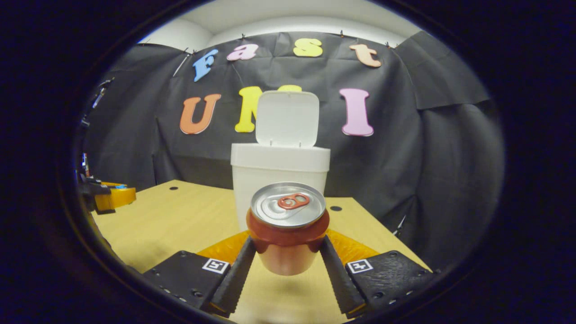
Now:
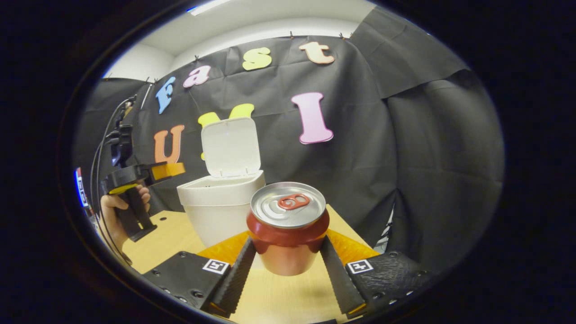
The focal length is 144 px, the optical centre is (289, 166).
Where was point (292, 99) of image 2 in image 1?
[340, 91]
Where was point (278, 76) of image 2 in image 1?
[327, 68]
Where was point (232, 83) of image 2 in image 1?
[281, 64]
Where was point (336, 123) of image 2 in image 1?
[376, 122]
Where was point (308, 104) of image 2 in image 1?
[355, 99]
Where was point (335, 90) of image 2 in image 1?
[379, 92]
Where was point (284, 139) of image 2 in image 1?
[327, 125]
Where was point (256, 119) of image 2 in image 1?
hidden
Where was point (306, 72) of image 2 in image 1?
[354, 70]
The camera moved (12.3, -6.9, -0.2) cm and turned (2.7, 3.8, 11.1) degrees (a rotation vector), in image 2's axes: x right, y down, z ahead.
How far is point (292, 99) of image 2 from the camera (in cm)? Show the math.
In image 1: (340, 91)
Lens distortion: too large to triangulate
Estimated depth ≈ 67.7 cm
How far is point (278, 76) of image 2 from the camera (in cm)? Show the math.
In image 1: (327, 68)
Lens distortion: too large to triangulate
Estimated depth ≈ 69.1 cm
